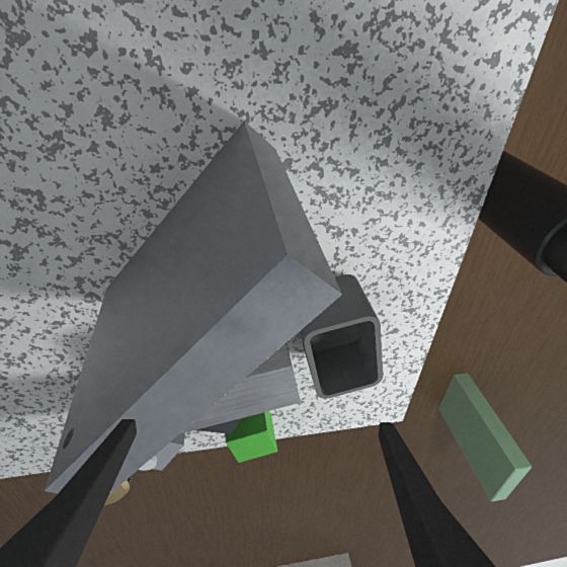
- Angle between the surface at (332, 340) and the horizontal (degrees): 0 degrees
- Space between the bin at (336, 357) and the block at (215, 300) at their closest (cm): 12 cm
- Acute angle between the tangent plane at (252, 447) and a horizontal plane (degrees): 0 degrees
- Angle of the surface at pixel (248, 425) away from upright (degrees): 0 degrees
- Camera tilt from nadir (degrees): 39 degrees
